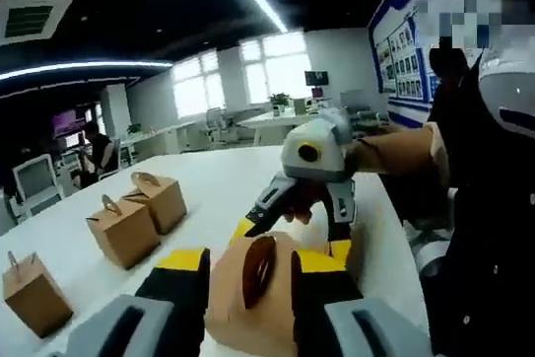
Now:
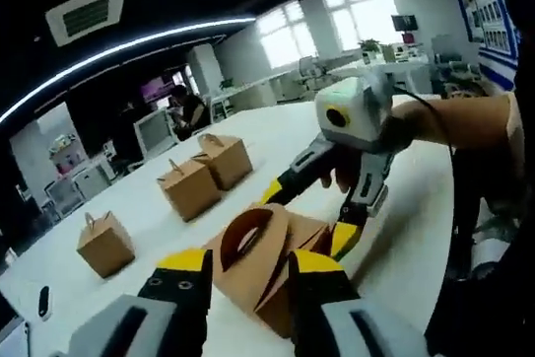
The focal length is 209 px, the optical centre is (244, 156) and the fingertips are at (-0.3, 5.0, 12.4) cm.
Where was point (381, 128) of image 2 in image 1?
[344, 161]
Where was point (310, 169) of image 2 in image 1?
[277, 204]
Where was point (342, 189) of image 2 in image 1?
[303, 222]
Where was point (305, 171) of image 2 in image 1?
[273, 207]
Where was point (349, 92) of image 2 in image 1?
[321, 130]
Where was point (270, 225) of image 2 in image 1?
[275, 251]
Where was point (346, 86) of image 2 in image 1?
[316, 125]
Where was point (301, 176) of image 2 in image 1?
[269, 212]
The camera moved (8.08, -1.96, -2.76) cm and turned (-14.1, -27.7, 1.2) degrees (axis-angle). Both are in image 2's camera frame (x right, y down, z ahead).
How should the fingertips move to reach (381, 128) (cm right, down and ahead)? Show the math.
Same point in image 1: (344, 161)
Lens distortion: large, but it has little effect on this depth
Corrected for the turn = (344, 161) rotated by (14.1, 27.7, -1.2) degrees = (532, 92)
Shift in x = 532 - 381 = 151 px
Pixels from centre = 532 - 244 = 288 px
Depth = (focal length * move right - pixels from centre * move ahead) / shift = (209 * 8.08 - 288 * (-2.76)) / 151 = (1688.72 - (-794.88)) / 151 = 2483.6 / 151 = 16.4 cm
Right of the camera ~ 12.9 cm
Down from the camera ~ -2.6 cm
From the fingertips = (right, down, depth) - fingertips = (12.9, -2.6, 16.4) - (-0.3, 5.0, 12.4) = (13.2, -7.6, 4.0) cm
Between the fingers? no
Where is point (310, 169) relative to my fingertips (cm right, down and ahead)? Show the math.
Same point in image 1: (277, 204)
Lens distortion: small
Corrected for the turn = (277, 204) rotated by (14.1, 27.7, -1.2) degrees = (398, 153)
Shift in x = 398 - 310 = 88 px
Pixels from centre = 398 - 244 = 154 px
Depth = (focal length * move right - pixels from centre * move ahead) / shift = (209 * 8.08 - 154 * (-2.76)) / 88 = (1688.72 - (-425.04)) / 88 = 2113.76 / 88 = 24.0 cm
Right of the camera ~ 7.9 cm
Down from the camera ~ 1.5 cm
From the fingertips = (right, down, depth) - fingertips = (7.9, 1.5, 24.0) - (-0.3, 5.0, 12.4) = (8.2, -3.5, 11.6) cm
Between the fingers? no
